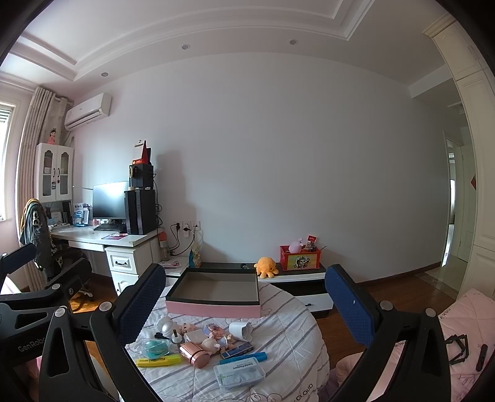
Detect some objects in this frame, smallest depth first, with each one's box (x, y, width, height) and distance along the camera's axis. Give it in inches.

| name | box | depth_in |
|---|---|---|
| yellow highlighter | [135, 354, 47, 13] | 11.4 |
| rose gold cylinder | [179, 342, 31, 26] | 11.6 |
| clear plastic case | [138, 338, 32, 22] | 11.9 |
| blue marker | [218, 352, 49, 13] | 12.8 |
| white cup | [229, 321, 23, 21] | 15.4 |
| pink cardboard box | [165, 267, 96, 51] | 24.9 |
| black computer tower | [124, 189, 33, 46] | 54.5 |
| orange plush toy | [254, 257, 25, 22] | 56.5 |
| red toy box | [280, 246, 41, 25] | 59.4 |
| computer monitor | [93, 181, 36, 39] | 61.1 |

